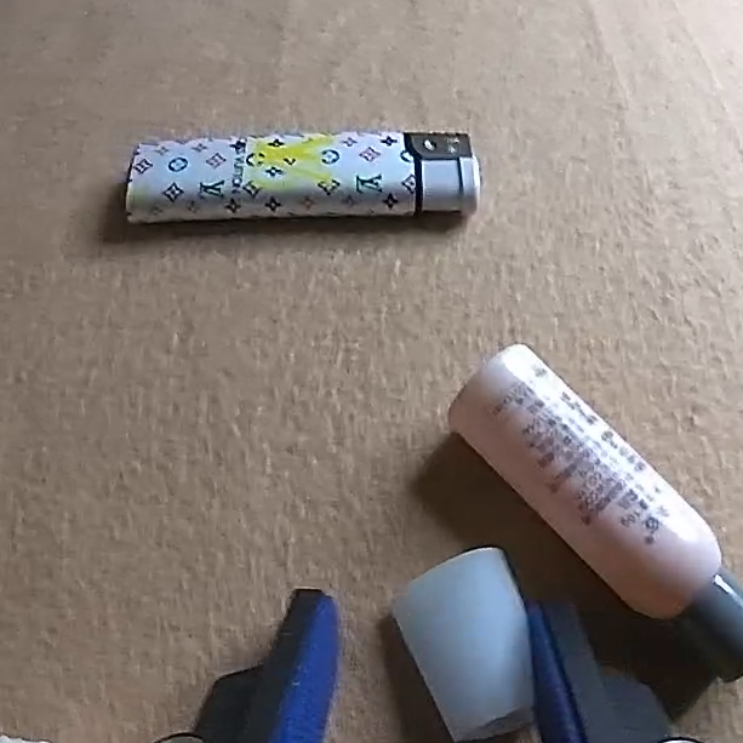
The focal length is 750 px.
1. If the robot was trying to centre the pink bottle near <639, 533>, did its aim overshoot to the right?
no
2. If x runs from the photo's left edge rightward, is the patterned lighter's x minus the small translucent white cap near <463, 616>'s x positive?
no
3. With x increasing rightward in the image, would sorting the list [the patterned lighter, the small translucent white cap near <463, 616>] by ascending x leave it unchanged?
yes
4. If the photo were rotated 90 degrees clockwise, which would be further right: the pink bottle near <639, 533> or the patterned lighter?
the patterned lighter
